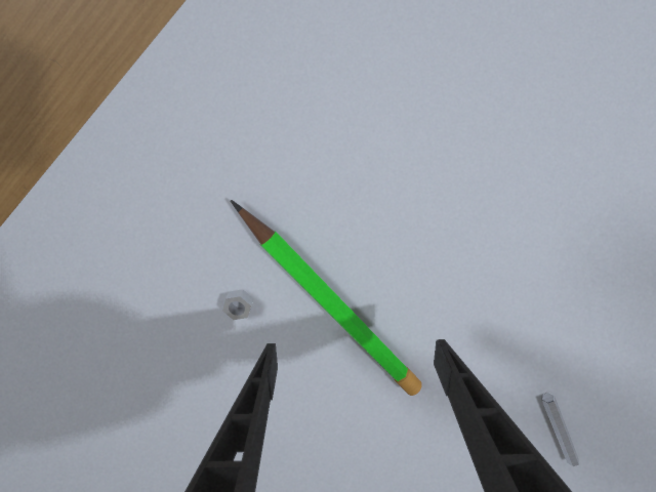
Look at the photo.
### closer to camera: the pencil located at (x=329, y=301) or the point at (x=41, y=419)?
Going with the pencil located at (x=329, y=301).

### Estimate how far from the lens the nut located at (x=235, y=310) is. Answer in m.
Roughly 0.187 meters.

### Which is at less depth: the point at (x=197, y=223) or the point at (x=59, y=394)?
The point at (x=197, y=223) sits closer.

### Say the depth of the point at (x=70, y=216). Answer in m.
Maybe 0.170 meters.

